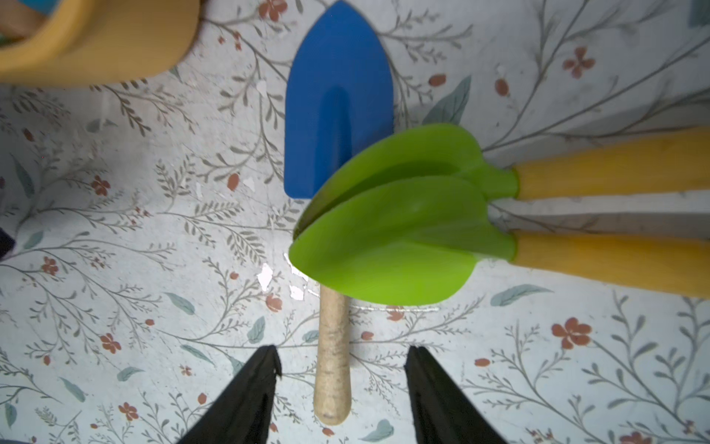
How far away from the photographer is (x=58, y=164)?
0.593 ft

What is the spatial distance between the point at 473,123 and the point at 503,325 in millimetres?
115

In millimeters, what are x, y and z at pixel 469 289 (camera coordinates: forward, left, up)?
(152, -77, -41)

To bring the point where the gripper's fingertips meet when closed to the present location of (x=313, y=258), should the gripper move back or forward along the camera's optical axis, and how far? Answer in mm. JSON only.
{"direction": "forward", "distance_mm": 31}

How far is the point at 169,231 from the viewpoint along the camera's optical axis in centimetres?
17.7

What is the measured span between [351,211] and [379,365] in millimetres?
111

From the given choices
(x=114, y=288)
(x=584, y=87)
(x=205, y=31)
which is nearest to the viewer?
(x=584, y=87)

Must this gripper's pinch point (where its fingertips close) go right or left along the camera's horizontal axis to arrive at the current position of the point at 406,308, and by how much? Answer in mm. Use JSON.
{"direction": "right", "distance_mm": 40}

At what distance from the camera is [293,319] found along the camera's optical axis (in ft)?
0.57

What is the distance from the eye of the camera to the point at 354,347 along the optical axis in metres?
0.17

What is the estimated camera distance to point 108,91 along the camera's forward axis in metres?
0.16

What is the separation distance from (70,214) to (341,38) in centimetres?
22.9

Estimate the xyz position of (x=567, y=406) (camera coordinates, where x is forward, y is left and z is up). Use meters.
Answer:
(0.155, -0.139, -0.110)

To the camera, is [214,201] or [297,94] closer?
[297,94]

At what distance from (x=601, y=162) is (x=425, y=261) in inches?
3.41

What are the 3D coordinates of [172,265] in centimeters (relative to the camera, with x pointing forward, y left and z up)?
(18.2, 12.5, -3.3)

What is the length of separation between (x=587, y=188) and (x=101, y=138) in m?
0.28

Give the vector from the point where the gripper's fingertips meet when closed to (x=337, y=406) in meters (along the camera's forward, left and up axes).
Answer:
(0.047, 0.004, -0.049)

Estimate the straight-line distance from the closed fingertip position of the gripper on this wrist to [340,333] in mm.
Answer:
49

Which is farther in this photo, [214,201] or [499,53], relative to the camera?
[214,201]

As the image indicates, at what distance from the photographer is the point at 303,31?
13.7 centimetres

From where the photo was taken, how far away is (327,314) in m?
0.14

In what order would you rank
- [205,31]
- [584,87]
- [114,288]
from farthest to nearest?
[114,288] → [205,31] → [584,87]

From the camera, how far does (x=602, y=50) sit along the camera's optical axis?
0.12 m

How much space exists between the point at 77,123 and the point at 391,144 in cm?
21.5

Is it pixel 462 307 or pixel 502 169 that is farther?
pixel 462 307

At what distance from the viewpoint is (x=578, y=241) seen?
0.12 metres
